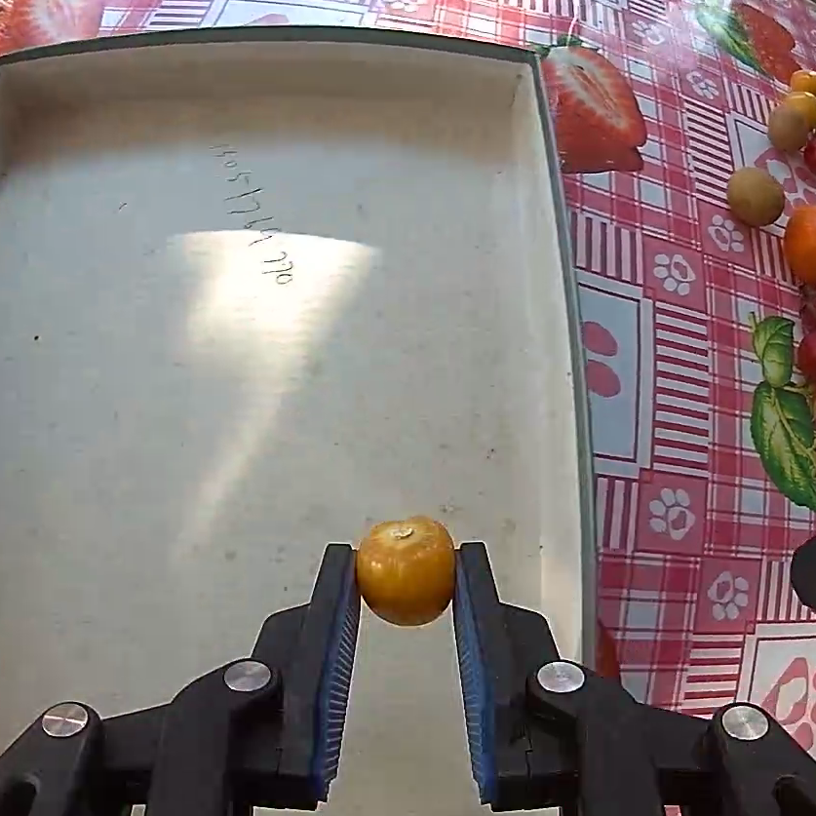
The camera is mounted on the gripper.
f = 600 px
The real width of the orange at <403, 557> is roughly 0.019 m.
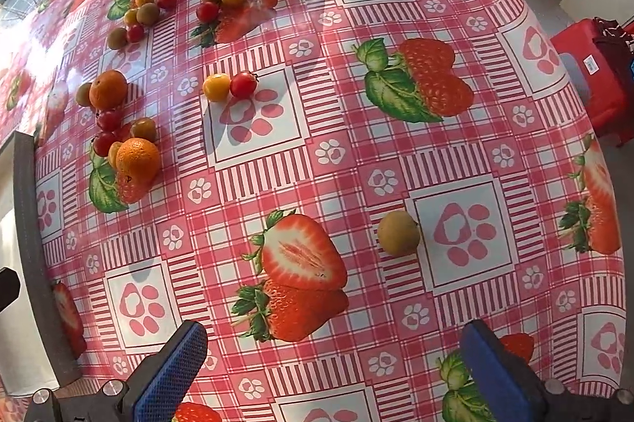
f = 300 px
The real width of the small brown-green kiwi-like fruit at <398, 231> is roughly 0.026 m.
